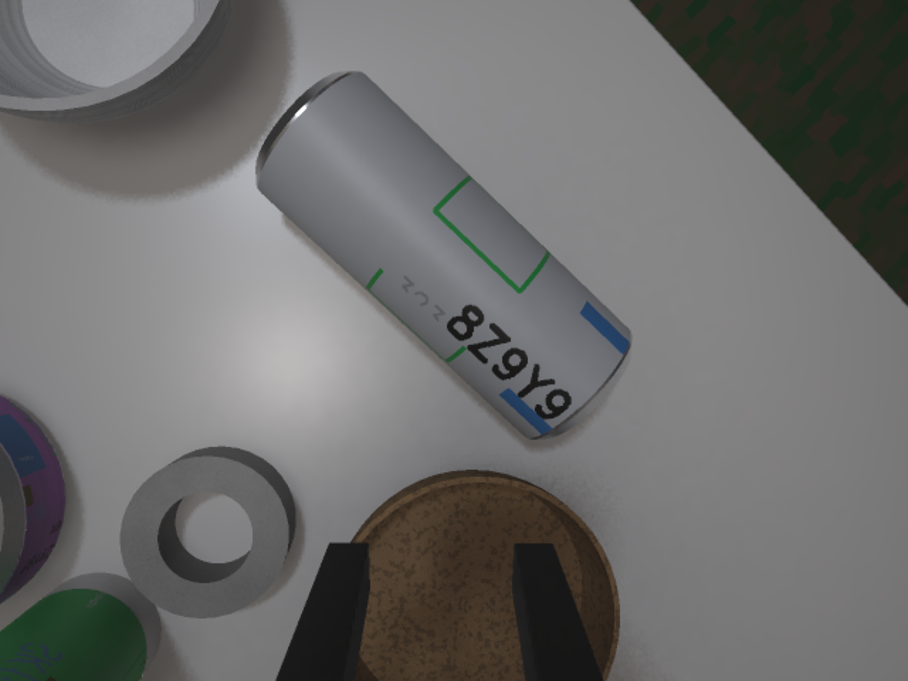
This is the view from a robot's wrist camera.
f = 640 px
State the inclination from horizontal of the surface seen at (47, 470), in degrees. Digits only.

90

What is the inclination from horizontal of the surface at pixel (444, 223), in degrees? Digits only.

9

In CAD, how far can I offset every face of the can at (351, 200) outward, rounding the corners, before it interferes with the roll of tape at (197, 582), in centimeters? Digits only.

7.3

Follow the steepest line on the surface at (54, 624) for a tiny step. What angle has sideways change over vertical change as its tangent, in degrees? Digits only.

0

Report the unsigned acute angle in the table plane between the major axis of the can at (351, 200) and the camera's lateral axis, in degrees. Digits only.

43

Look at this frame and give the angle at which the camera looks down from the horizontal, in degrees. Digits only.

83

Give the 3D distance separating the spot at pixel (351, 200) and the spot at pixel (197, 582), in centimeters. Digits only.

14.2

